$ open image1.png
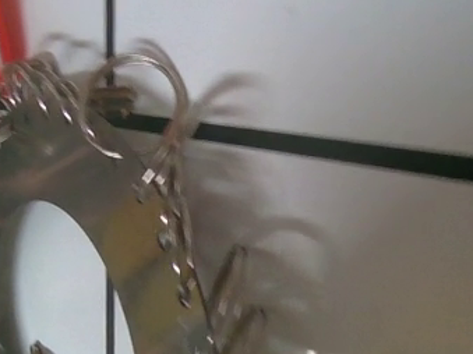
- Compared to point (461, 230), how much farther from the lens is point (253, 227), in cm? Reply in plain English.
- About 2.8cm further away.
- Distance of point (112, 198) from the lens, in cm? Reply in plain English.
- Point (112, 198) sits about 12.5cm away.
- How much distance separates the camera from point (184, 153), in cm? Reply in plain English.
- 11.9cm from the camera.
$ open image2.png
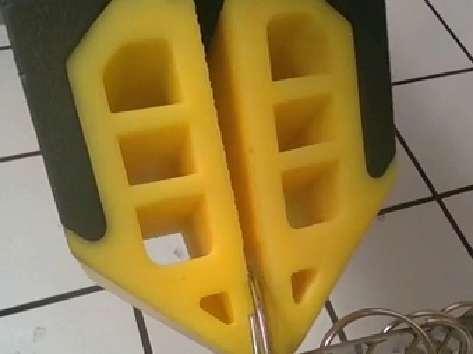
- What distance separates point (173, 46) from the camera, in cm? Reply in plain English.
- Point (173, 46) sits about 8.2cm away.
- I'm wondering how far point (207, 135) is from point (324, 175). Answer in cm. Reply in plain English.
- Just about 2.2cm.
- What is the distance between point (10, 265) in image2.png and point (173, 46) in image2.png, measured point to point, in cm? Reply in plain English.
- Around 25.4cm.
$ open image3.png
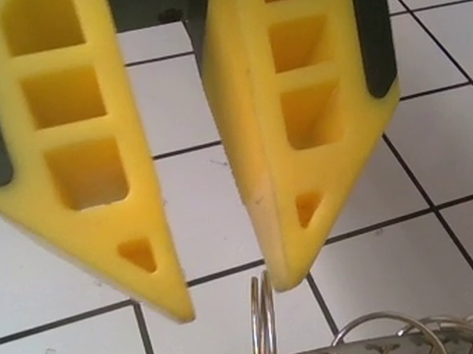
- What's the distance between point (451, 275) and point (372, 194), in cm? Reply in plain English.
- The distance is about 7.3cm.
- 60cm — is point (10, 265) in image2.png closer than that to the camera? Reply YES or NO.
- YES.
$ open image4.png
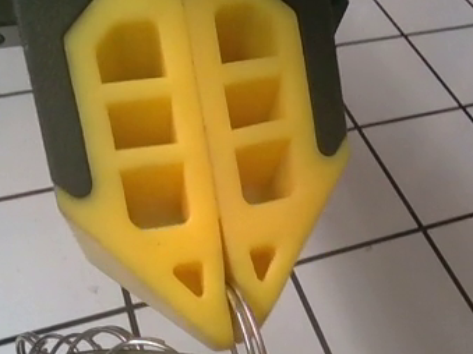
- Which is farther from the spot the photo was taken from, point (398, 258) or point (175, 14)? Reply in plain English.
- Point (398, 258), by depth.
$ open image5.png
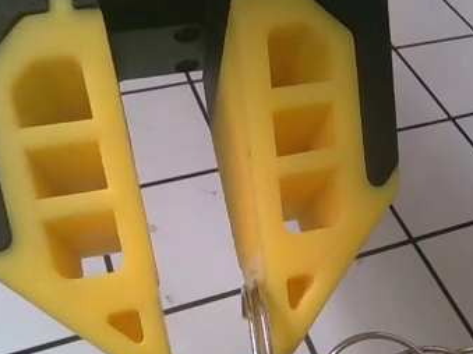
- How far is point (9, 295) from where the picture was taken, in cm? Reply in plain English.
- Looks like 33.0cm.
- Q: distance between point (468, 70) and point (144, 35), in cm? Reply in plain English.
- Close to 45.3cm.
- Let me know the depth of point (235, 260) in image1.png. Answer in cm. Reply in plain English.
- I'd say 11.1cm.
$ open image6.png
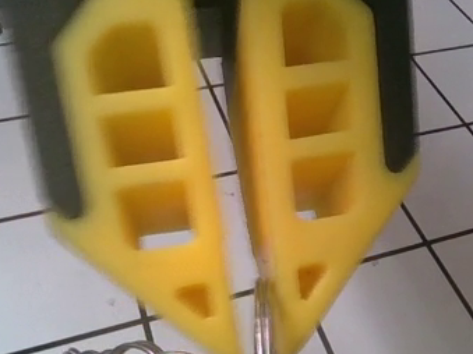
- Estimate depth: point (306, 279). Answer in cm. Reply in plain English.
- The camera is 8.9cm from point (306, 279).
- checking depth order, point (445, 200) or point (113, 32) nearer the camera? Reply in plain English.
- Pretty sure it's point (113, 32).
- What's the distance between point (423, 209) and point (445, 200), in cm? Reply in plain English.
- Straight line: 2.2cm.
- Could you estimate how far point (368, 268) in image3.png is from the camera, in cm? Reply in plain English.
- Point (368, 268) in image3.png sits about 32.9cm away.
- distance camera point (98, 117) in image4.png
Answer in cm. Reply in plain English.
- Roughly 8.9cm from the viewpoint.
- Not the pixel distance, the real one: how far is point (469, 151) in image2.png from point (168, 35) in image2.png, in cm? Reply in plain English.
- Close to 34.3cm.
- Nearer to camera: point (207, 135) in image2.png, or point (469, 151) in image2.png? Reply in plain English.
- The nearer one is point (207, 135) in image2.png.
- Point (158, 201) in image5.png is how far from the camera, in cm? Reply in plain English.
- Roughly 38.4cm.
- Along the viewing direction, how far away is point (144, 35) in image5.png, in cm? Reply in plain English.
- I'd estimate 12.9cm.
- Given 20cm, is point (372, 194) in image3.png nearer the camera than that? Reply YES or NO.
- NO.
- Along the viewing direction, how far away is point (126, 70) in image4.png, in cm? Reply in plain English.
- Somewhere near 9.9cm.
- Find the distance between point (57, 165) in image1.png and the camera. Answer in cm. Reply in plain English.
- The depth is 14.0cm.
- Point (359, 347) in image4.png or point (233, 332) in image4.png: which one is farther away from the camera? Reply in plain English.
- Point (359, 347) in image4.png sits farther back.
